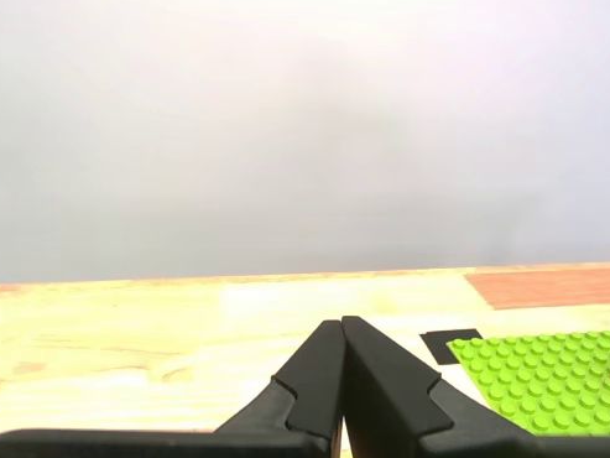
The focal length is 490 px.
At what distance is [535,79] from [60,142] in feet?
3.163

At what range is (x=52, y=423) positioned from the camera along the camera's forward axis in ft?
1.029

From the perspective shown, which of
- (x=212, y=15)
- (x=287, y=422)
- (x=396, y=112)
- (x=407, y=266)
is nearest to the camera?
(x=287, y=422)

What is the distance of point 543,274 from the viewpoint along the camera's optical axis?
559mm

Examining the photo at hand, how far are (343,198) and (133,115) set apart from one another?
0.456 meters

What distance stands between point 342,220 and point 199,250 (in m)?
0.316

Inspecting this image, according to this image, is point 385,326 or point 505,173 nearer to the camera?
point 385,326

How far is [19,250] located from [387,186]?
787mm

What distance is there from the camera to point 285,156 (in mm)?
1006

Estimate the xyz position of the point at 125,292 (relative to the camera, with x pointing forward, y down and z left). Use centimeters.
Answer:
(47.8, 6.4, 17.9)

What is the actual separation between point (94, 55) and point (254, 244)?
477 mm

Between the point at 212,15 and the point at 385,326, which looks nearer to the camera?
the point at 385,326

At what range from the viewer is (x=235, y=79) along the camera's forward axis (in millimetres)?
937

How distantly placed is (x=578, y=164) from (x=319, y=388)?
1.227 meters

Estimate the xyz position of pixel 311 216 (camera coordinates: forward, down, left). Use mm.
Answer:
(1062, -27, -13)

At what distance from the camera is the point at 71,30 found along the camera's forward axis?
86.1cm

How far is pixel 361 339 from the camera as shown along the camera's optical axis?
3.57 inches

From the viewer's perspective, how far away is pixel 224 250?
3.467 ft

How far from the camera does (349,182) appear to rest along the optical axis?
3.441 ft

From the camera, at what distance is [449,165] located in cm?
107.0

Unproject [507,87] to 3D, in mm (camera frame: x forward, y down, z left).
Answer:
(1028, -294, -421)

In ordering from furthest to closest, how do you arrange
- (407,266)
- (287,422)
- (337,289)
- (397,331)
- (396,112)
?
(407,266) > (396,112) > (337,289) > (397,331) > (287,422)
